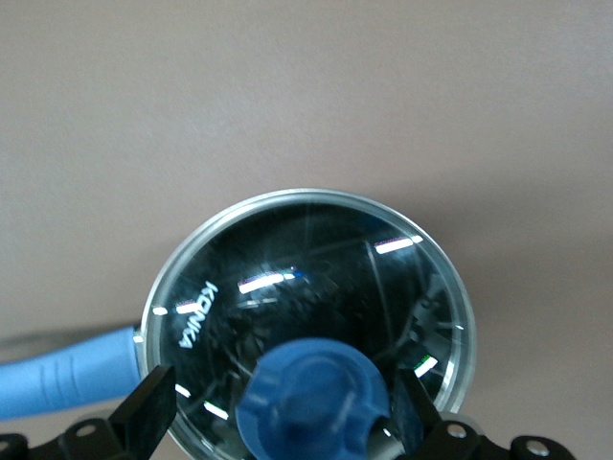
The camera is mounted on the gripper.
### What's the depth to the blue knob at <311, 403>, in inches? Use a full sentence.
From where the picture was taken, the blue knob at <311, 403> is about 5.7 inches away.

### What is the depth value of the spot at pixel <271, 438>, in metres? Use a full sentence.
The camera sees the spot at pixel <271, 438> at a depth of 0.144 metres.

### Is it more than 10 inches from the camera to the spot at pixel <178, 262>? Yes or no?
no

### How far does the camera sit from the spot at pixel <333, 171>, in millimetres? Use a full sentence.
Relative to the camera, the spot at pixel <333, 171> sits at a depth of 258 millimetres.

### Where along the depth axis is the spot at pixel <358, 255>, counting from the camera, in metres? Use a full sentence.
The depth of the spot at pixel <358, 255> is 0.176 metres.

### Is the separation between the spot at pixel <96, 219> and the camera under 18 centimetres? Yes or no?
no

